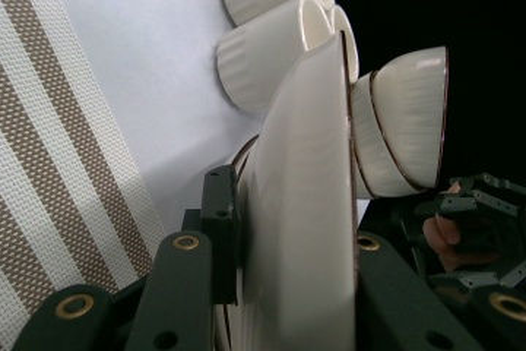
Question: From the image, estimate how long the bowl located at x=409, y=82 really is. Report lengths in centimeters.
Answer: 9.7

